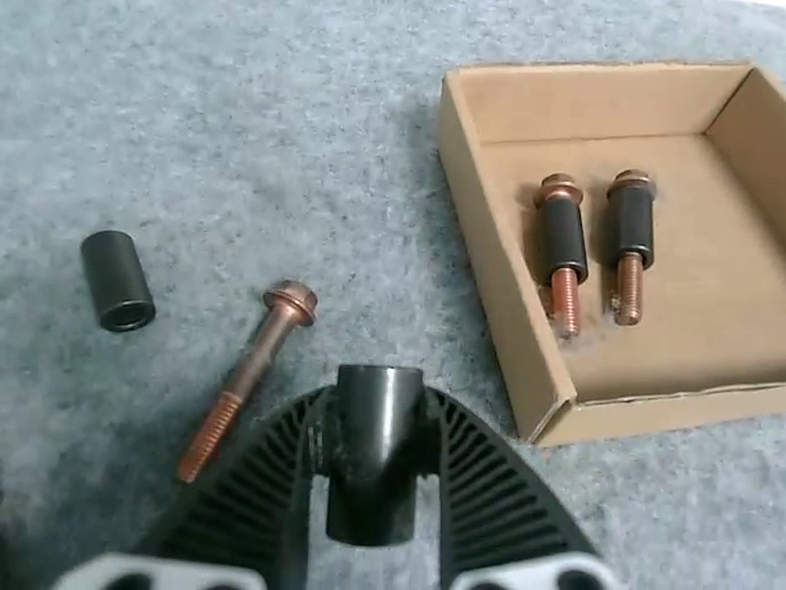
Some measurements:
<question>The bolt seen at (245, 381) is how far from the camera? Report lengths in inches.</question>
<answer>7.1 in</answer>
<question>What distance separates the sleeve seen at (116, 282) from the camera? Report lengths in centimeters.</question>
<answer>18.8 cm</answer>
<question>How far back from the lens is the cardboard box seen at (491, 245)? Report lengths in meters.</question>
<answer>0.194 m</answer>
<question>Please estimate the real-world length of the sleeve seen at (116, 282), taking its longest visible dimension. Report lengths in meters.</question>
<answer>0.037 m</answer>
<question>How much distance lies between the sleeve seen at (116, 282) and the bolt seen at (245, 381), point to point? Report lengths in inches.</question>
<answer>2.2 in</answer>
